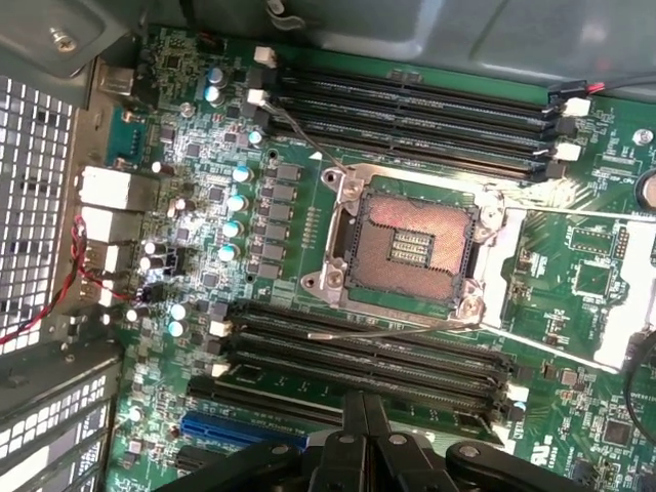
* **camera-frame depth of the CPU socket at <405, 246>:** 20.8 cm
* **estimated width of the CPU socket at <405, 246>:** 5.9 cm
